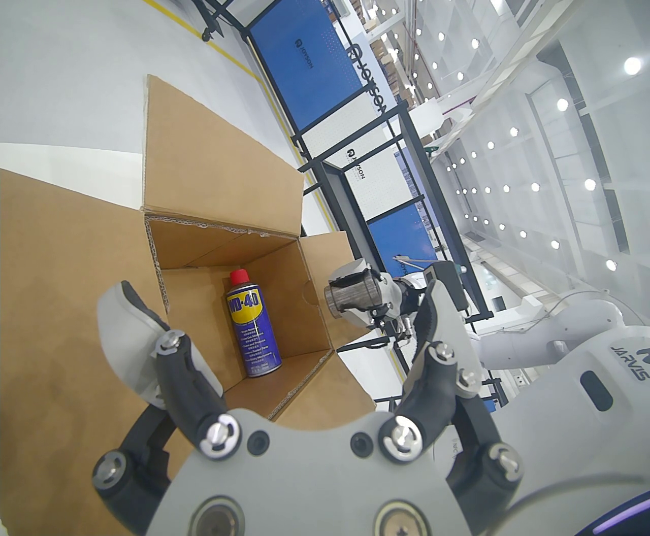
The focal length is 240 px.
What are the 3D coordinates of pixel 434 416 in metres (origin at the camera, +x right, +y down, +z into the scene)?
(0.034, 0.039, 0.064)

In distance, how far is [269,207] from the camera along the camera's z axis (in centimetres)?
37.6

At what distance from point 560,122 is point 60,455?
601.9cm

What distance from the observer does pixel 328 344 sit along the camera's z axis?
1.509ft

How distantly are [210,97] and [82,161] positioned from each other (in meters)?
1.987

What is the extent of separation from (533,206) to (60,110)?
6.397 metres

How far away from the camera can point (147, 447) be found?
7.4 cm

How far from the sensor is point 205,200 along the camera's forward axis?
0.860 ft

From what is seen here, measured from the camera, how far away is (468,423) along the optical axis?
7.2 cm

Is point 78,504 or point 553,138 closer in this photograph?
point 78,504

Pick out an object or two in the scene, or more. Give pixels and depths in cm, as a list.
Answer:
- upright spray can (252, 330): 43.5 cm

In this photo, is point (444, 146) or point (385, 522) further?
point (444, 146)

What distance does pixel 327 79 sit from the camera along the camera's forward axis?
2.709 m

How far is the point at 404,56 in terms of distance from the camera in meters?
4.243

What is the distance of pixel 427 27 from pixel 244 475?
21.283 feet

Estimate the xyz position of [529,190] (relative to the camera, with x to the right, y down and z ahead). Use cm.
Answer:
(413.2, -154.8, 436.8)

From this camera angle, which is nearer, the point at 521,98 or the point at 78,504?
the point at 78,504

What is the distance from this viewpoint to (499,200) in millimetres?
5136
